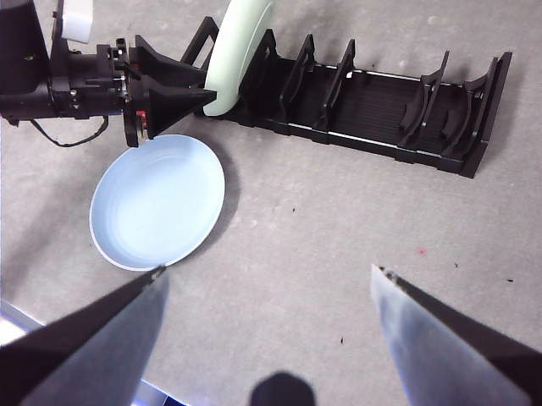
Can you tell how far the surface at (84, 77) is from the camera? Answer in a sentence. It's roughly 37 cm from the lens.
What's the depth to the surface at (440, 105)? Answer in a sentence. The surface at (440, 105) sits about 48 cm away.
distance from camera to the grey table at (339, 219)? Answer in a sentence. The depth is 47 cm.
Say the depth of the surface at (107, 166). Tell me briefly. 59 cm from the camera.
